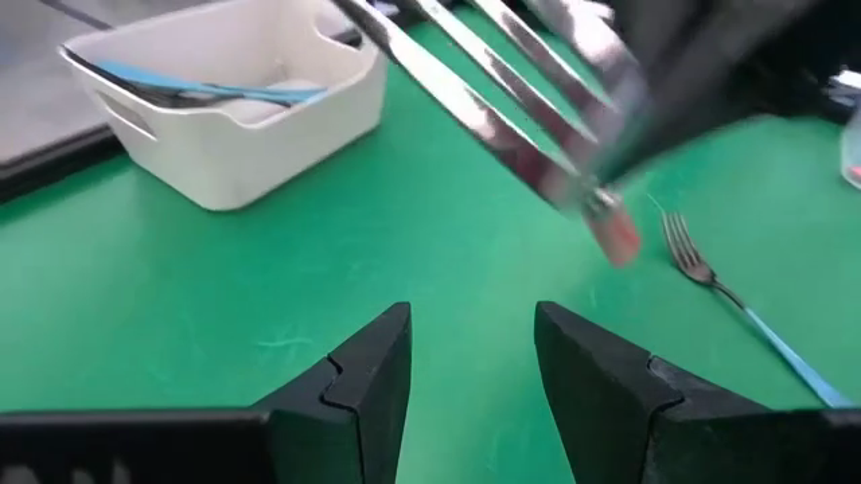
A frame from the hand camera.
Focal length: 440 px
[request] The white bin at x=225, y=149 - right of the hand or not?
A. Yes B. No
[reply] B.
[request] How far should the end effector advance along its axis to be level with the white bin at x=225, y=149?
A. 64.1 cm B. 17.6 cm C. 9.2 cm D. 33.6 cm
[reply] B.
